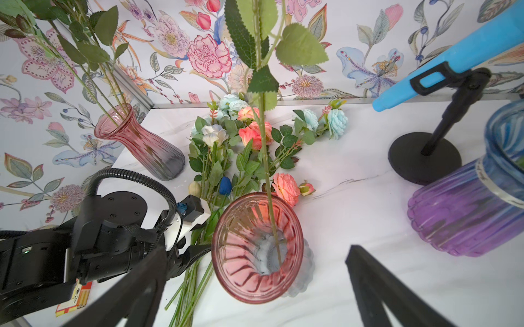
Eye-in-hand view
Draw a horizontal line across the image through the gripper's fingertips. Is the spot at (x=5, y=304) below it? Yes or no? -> Yes
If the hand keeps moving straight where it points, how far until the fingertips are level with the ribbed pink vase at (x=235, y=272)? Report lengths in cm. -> Around 5.9 centimetres
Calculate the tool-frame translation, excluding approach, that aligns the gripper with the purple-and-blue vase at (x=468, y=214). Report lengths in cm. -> Right: 27.3 centimetres, then down: 8.1 centimetres
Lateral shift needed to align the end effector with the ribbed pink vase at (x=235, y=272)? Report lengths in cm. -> Left: 2.3 centimetres
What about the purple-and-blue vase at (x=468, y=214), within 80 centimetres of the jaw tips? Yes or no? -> Yes
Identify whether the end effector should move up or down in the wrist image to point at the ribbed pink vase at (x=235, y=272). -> Down
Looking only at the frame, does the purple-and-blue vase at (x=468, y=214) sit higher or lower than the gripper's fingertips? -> Higher
